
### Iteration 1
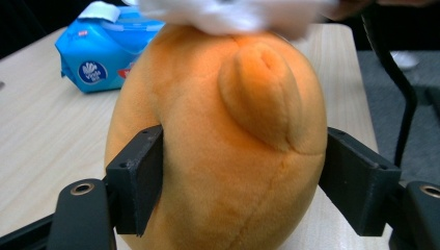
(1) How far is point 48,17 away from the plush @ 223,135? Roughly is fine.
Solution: 1562 millimeters.

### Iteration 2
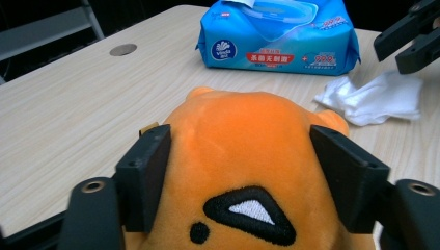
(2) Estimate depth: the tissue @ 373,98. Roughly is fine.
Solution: 232 millimeters.
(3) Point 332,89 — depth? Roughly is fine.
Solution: 249 millimeters.
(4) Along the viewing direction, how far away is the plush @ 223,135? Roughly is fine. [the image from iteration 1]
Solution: 71 millimeters.
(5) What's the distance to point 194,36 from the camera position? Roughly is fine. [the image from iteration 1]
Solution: 90 millimeters.
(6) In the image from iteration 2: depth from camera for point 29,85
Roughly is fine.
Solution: 345 millimeters.
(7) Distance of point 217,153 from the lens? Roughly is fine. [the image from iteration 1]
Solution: 71 millimeters.
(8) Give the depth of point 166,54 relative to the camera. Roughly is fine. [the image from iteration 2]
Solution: 382 millimeters.
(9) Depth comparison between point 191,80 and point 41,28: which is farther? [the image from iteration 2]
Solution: Point 41,28.
